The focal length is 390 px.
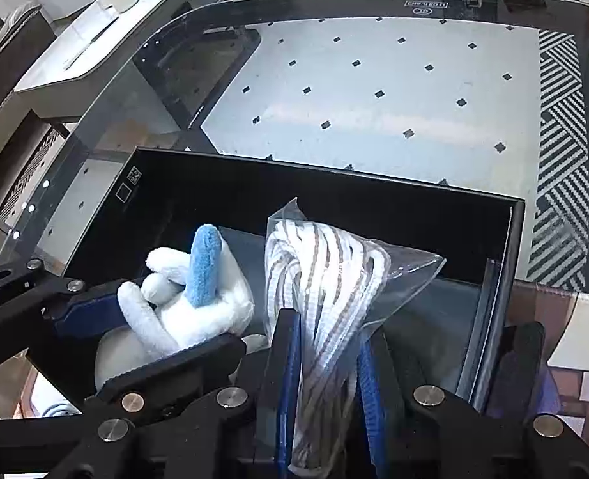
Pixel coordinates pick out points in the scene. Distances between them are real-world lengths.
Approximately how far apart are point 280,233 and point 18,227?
1.160ft

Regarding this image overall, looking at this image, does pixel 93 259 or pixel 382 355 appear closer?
pixel 382 355

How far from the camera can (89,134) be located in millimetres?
395

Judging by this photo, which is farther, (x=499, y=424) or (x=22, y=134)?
(x=22, y=134)

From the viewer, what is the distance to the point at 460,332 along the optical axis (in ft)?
0.515

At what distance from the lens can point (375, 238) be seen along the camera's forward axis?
0.516 ft

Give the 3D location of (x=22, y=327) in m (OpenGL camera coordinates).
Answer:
(-0.105, -0.034, -0.121)

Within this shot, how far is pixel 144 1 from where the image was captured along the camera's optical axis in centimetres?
82.2

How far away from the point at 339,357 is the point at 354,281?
0.023 m

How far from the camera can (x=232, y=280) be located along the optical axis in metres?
0.139

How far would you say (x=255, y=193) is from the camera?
17.4 centimetres

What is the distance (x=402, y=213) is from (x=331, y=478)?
0.099 metres

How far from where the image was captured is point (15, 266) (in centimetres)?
14.3

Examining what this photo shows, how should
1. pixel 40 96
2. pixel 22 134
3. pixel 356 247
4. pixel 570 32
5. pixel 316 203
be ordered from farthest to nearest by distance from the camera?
1. pixel 22 134
2. pixel 40 96
3. pixel 570 32
4. pixel 316 203
5. pixel 356 247

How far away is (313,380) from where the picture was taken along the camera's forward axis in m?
0.112

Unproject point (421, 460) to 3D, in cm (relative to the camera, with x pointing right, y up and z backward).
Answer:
(2.5, -4.5, -6.7)

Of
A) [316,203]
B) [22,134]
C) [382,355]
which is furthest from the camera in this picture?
[22,134]

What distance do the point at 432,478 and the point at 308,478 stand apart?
0.057 metres

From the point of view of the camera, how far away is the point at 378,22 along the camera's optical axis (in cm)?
37.9

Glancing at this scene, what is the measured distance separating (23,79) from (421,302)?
4.383ft

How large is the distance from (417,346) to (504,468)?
0.332 ft

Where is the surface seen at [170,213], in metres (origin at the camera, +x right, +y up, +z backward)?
(-0.068, 0.014, -0.208)

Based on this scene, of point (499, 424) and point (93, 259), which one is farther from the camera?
point (93, 259)
